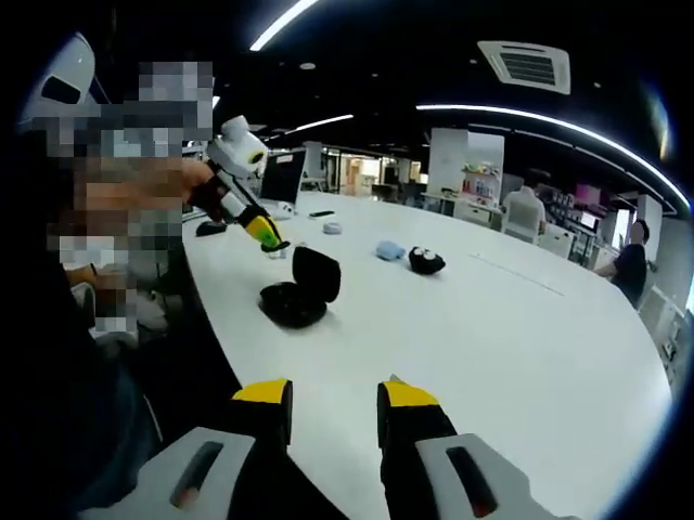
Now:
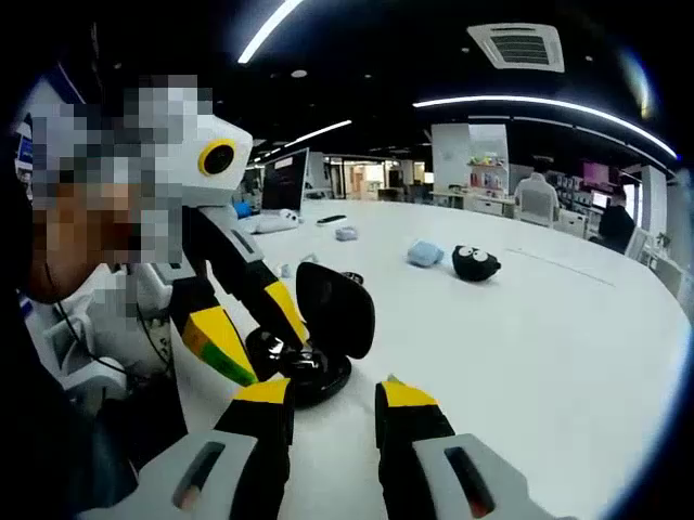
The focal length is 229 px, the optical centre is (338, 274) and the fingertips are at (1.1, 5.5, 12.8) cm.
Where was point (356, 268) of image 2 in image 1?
[335, 256]
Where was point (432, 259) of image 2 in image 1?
[394, 254]
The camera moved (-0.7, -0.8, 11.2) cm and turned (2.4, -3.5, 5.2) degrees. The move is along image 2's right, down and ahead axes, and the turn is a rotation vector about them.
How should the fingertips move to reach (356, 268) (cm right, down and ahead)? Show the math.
Match in image 1: (335, 256)
Lens distortion: small
Without the rotation = (335, 256) rotated by (-2.4, 3.5, -5.2) degrees = (348, 265)
Shift in x = 348 − 356 = -8 px, too small to triangulate
Estimated depth ≈ 34.1 cm
Right of the camera = (x − centre x) × depth ÷ focal length = (356 − 338) × 34.1 ÷ 229 = 2.7 cm
Down from the camera = (y − centre y) × depth ÷ focal length = (268 − 274) × 34.1 ÷ 229 = -0.9 cm
From the fingertips = (right, down, depth) − fingertips = (2.7, -0.9, 34.1) − (1.1, 5.5, 12.8) = (1.6, -6.4, 21.3) cm
If I closed now, would that point be between the fingertips? no
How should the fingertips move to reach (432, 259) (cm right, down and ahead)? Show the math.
Match in image 1: (394, 254)
Lens distortion: too large to triangulate
Estimated depth ≈ 32.3 cm
Right of the camera ≈ 14.0 cm
Down from the camera ≈ -2.2 cm
From the fingertips = (right, down, depth) − fingertips = (14.0, -2.2, 32.3) − (1.1, 5.5, 12.8) = (12.9, -7.7, 19.5) cm
If I closed now, would that point be between the fingertips? no
